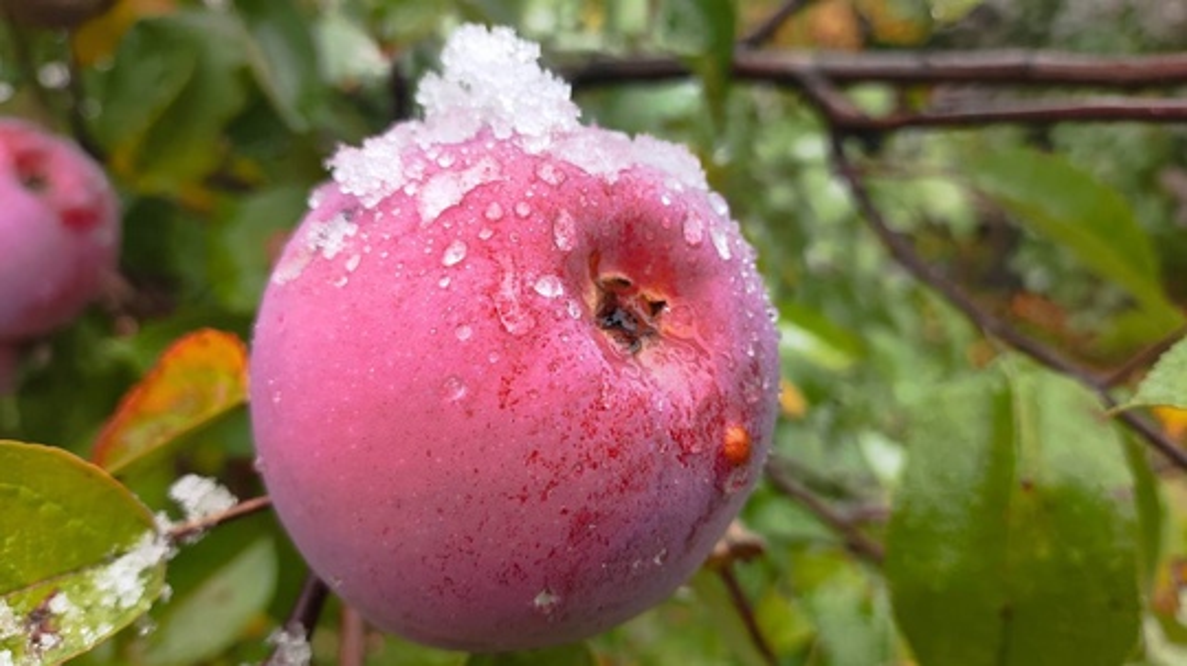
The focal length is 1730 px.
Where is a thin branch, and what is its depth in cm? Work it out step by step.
Location: (825, 513)
Edges: (768, 464), (882, 559)
Span in the image = sqrt((882 - 768)^2 + (559 - 464)^2) = 148 px
Physical span ≈ 3.0 cm
Distance from the camera = focal length * physical span / span in the image = 1730 * 3.0 / 148 = 35.1 cm
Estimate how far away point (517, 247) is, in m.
0.223
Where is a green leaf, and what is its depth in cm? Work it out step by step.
Location: (1075, 218)
Edges: (985, 152), (1181, 315)
Span in the image = sqrt((1181 - 985)^2 + (315 - 152)^2) = 255 px
Physical span ≈ 5.1 cm
Distance from the camera = focal length * physical span / span in the image = 1730 * 5.1 / 255 = 34.6 cm
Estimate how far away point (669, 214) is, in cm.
23.4
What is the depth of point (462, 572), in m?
0.222
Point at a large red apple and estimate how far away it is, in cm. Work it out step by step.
Location: (511, 365)
Edges: (493, 647), (533, 45)
Span in the image = sqrt((533 - 493)^2 + (647 - 45)^2) = 603 px
Physical span ≈ 7.8 cm
Distance from the camera = focal length * physical span / span in the image = 1730 * 7.8 / 603 = 22.4 cm
